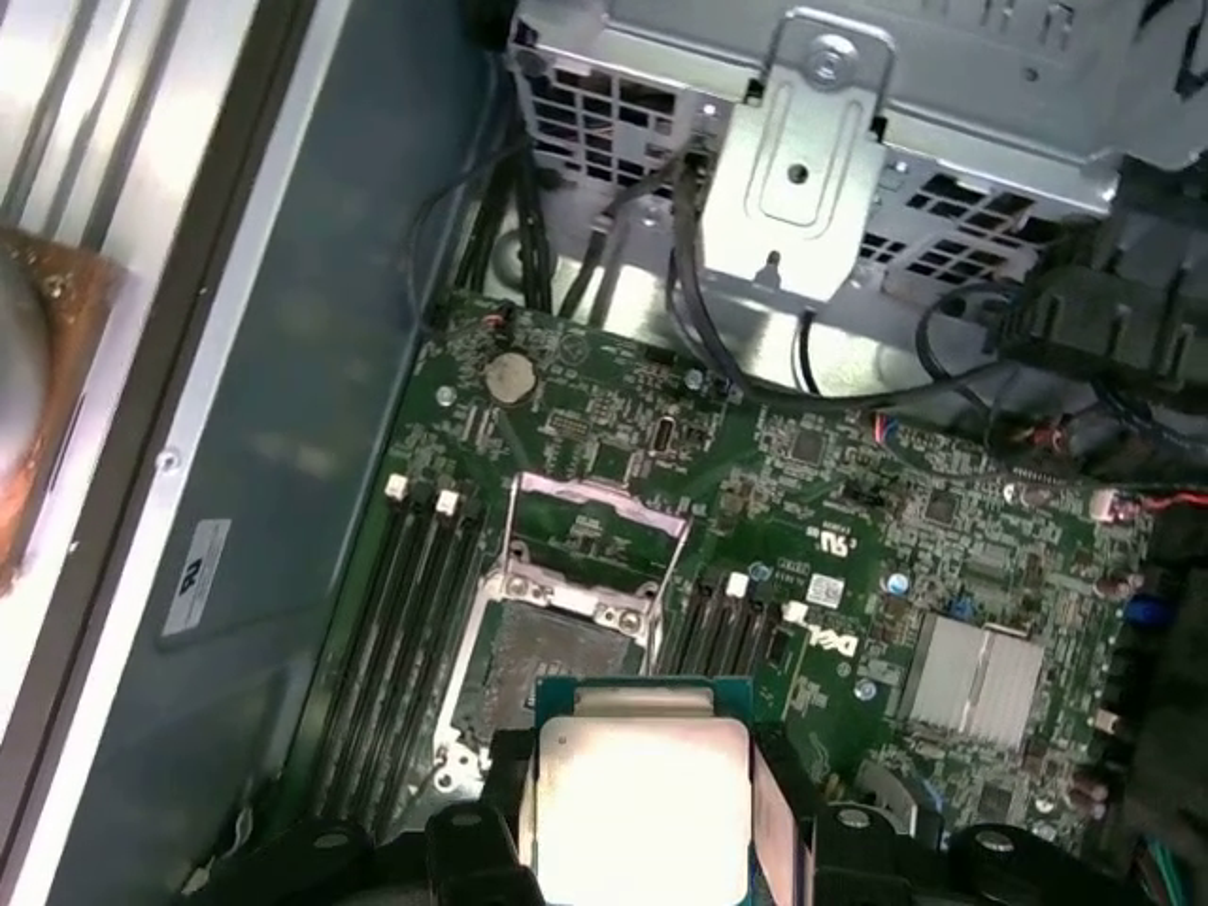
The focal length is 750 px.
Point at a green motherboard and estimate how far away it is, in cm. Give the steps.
Location: (950, 652)
Edges: (355, 542), (1081, 761)
Span in the image = √((1081 - 355)² + (761 - 542)²) = 758 px
True span ≈ 30.1 cm
Depth = focal length × true span / span in the image = 750 × 30.1 / 758 = 29.8 cm
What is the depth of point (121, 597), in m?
0.152
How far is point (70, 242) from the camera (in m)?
0.330
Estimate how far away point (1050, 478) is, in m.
0.298
